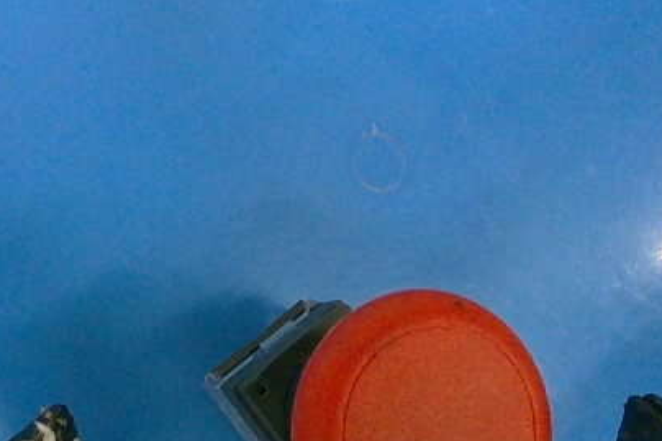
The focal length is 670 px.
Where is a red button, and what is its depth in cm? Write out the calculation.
Pixel: (423, 431)
Edge pixels: (292, 432), (551, 432)
Size in the image = 551 - 292 = 259 px
Physical size ~ 3.6 cm
Distance = focal length * physical size / size in the image = 670 * 3.6 / 259 = 9.3 cm
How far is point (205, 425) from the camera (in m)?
0.151
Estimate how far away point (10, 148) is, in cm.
14.8
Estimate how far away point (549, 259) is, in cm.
18.9
